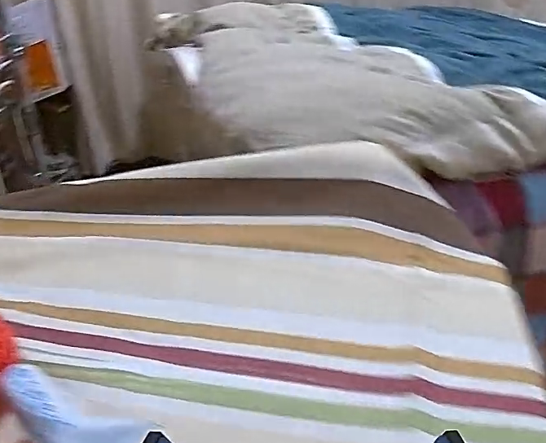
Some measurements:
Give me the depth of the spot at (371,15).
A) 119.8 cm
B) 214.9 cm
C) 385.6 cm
A)
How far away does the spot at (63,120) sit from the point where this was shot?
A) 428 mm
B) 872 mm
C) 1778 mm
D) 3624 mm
C)
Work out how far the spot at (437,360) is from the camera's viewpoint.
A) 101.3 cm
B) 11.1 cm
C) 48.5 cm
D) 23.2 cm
D)
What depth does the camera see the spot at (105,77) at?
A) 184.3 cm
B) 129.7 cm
A)
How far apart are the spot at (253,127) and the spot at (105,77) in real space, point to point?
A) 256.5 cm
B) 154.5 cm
B)
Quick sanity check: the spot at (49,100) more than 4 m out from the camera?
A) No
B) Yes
A)
